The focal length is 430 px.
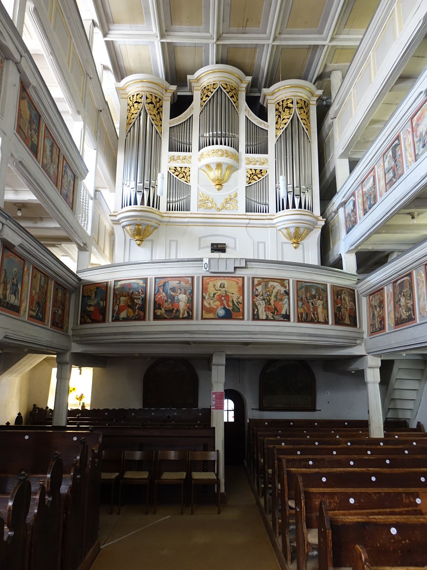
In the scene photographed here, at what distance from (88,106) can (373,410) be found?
9.77m

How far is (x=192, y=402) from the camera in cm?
1321

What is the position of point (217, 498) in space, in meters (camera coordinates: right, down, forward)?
(0.08, 4.14, 8.34)

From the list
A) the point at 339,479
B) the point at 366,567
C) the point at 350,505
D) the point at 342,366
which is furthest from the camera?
the point at 342,366

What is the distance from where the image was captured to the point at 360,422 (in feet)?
38.2

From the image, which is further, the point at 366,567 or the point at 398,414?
the point at 398,414

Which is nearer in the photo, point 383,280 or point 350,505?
point 350,505

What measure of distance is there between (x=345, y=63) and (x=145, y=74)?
6.01 metres

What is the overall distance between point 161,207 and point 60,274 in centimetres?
413

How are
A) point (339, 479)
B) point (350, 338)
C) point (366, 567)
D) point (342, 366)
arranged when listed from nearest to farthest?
1. point (366, 567)
2. point (339, 479)
3. point (350, 338)
4. point (342, 366)

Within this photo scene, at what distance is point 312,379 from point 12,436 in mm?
9461

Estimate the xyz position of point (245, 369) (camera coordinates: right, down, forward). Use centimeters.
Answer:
(102, 265, 1355)

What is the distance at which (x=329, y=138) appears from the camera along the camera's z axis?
12.7 m

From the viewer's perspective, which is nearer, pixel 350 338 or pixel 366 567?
pixel 366 567

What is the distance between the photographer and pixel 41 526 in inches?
151

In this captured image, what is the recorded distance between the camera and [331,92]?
13750mm

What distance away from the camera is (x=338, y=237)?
37.4 ft

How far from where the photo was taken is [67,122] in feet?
36.0

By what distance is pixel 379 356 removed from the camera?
377 inches

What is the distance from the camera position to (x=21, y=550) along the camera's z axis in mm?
3369

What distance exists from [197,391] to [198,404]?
38cm

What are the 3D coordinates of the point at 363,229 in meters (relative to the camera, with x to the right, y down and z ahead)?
(3.34, -1.23, 9.62)

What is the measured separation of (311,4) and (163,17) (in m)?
3.88
